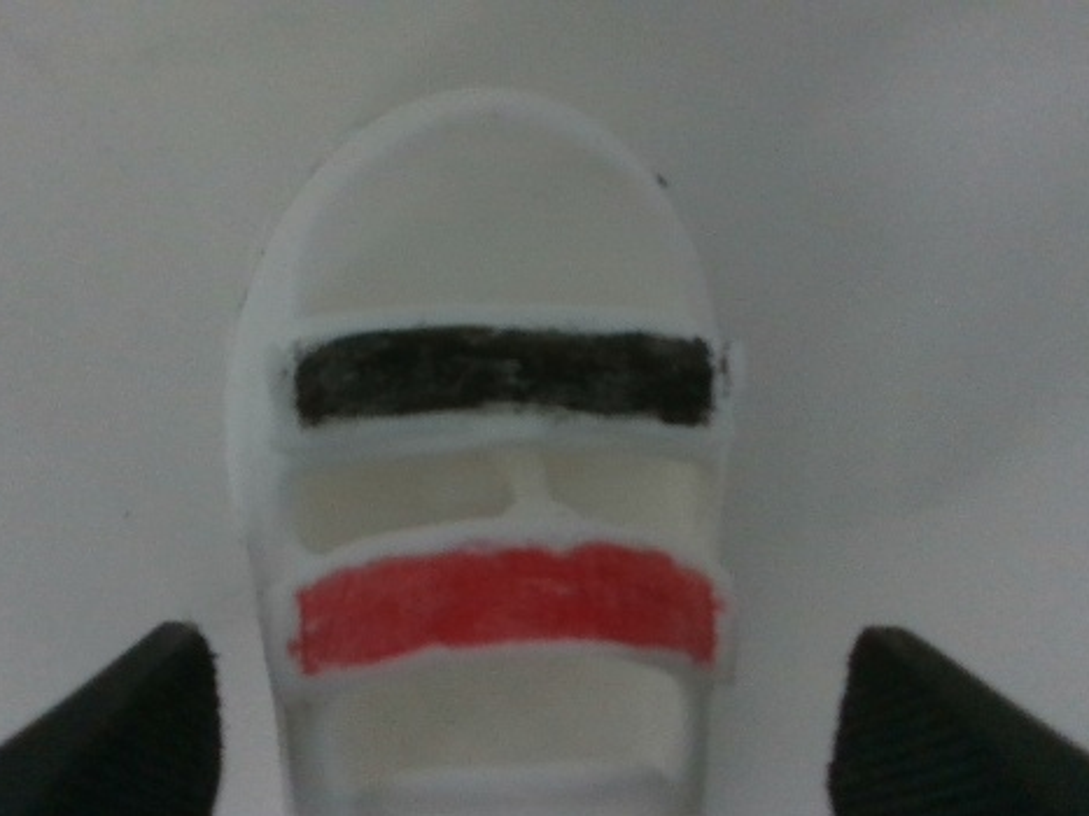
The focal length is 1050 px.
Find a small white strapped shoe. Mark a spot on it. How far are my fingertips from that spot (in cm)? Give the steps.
Where the fingertips would meet: at (532, 698), depth ≈ 11.9 cm
Small white strapped shoe: at (486, 467), depth ≈ 10.5 cm
Forward = object depth - fingertip depth = 10.5 - 11.9 = -1.4 cm
Right of the fingertips ≈ -0.5 cm
Down from the fingertips ≈ -2.7 cm
Straight-line distance = √(forward² + right² + down²) = √((-1.4)² + (-0.5)² + (-2.7)²) = 3.1 cm
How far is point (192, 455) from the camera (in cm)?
13.9
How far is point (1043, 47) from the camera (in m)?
0.142
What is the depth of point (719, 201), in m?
0.141
